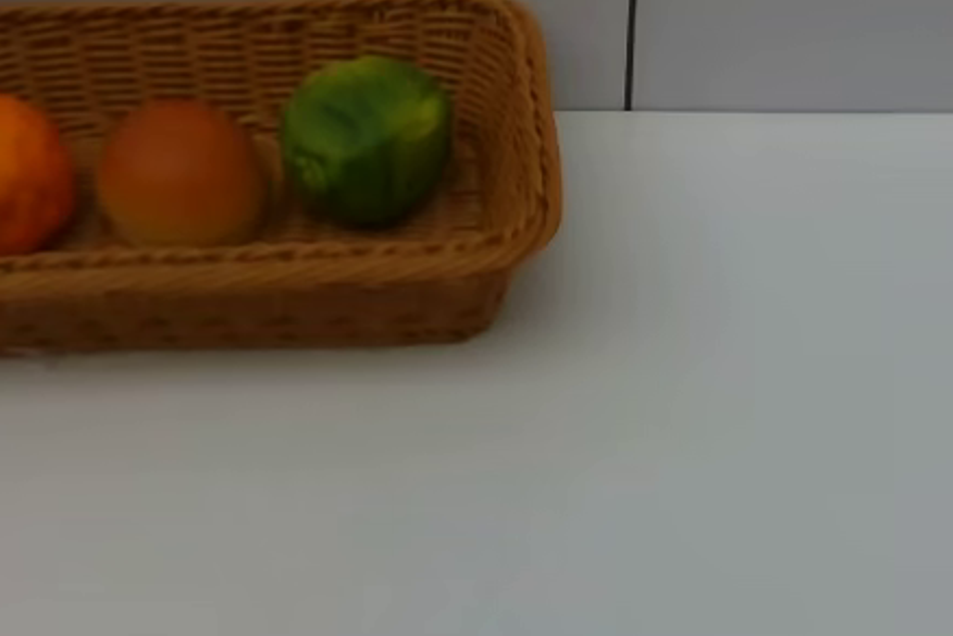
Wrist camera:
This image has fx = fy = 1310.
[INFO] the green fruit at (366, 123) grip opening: 0.07 m.
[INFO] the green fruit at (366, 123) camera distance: 0.51 m.
